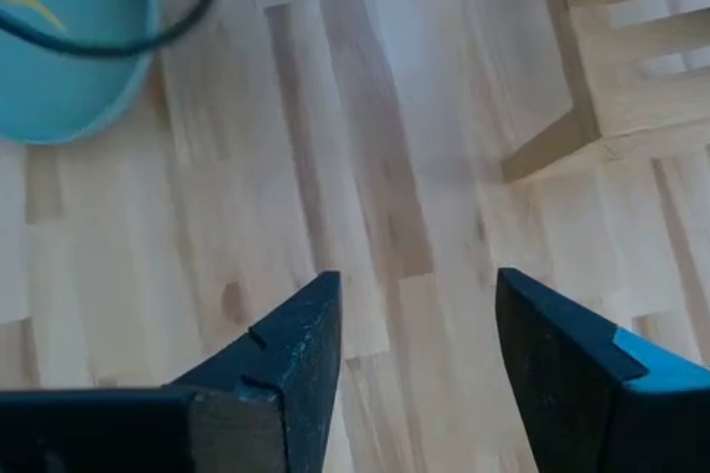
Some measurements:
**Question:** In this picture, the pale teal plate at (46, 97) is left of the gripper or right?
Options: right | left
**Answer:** left

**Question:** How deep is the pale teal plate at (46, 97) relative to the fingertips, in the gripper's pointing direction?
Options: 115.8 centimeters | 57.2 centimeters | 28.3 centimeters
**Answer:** 28.3 centimeters

